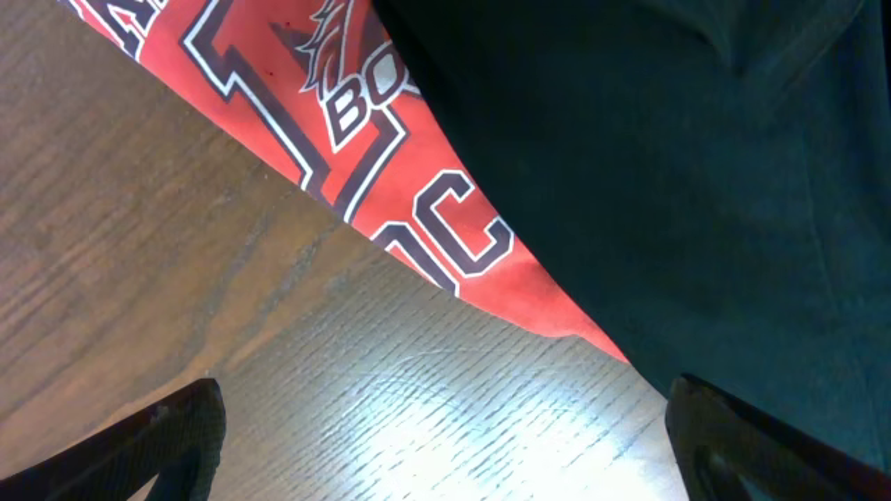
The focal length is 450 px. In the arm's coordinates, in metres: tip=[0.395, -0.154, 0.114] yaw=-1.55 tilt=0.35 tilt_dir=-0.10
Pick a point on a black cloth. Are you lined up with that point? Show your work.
Black cloth: at (668, 167)
Going straight down, the gripper lands at: (431, 300)
Error right in the picture ≈ 0.106 m
Error up in the picture ≈ 0.064 m
Picture right, in the arm's axes = (cos(yaw), sin(yaw)) = (cos(-1.55), sin(-1.55)) = (0.021, -1.000)
Picture up, in the arm's axes = (-sin(yaw), cos(yaw)) = (1.000, 0.021)
Move = error right × picture right + error up × picture up = 0.106 × (0.021, -1.000) + 0.064 × (1.000, 0.021) = (0.066, -0.105) m
Target = tip + move = (0.395, -0.154) + (0.066, -0.105) = (0.461, -0.259) m
Distance to move = √(0.066² + (-0.105)²) = 0.124 m
Lined up (within 0.02 m)? 0.124 ≥ 0.02, so no
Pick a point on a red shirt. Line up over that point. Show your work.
Red shirt: at (279, 99)
Going straight down, the gripper lands at: (431, 300)
Error right in the picture ≈ -0.067 m
Error up in the picture ≈ 0.091 m
Picture right, in the arm's axes = (cos(yaw), sin(yaw)) = (cos(-1.55), sin(-1.55)) = (0.021, -1.000)
Picture up, in the arm's axes = (-sin(yaw), cos(yaw)) = (1.000, 0.021)
Move = error right × picture right + error up × picture up = -0.067 × (0.021, -1.000) + 0.091 × (1.000, 0.021) = (0.090, 0.069) m
Target = tip + move = (0.395, -0.154) + (0.090, 0.069) = (0.485, -0.085) m
Distance to move = √(0.090² + 0.069²) = 0.113 m
Lined up before the move (within 0.02 m)? 0.113 ≥ 0.02, so no
